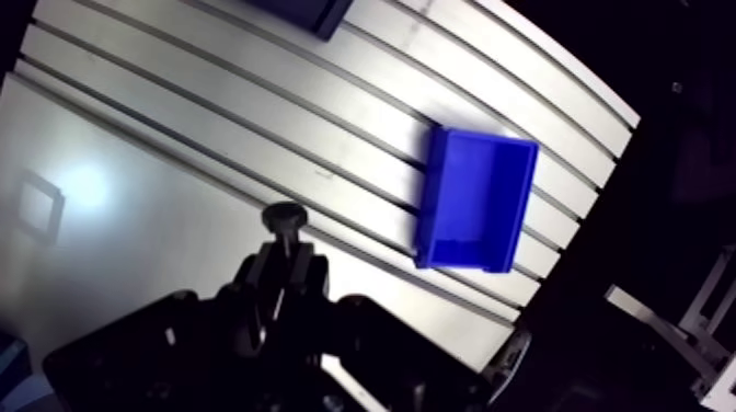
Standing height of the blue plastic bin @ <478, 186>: 7.3 cm.
